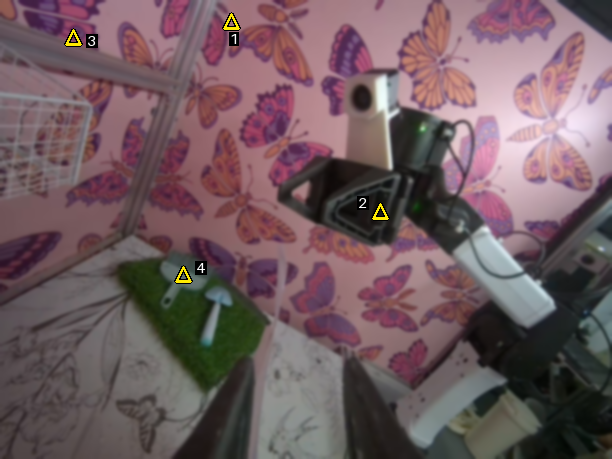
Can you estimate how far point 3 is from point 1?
about 323 millimeters
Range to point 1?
about 574 millimeters
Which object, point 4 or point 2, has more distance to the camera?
point 4
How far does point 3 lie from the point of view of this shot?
about 366 millimeters
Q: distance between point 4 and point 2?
about 581 millimeters
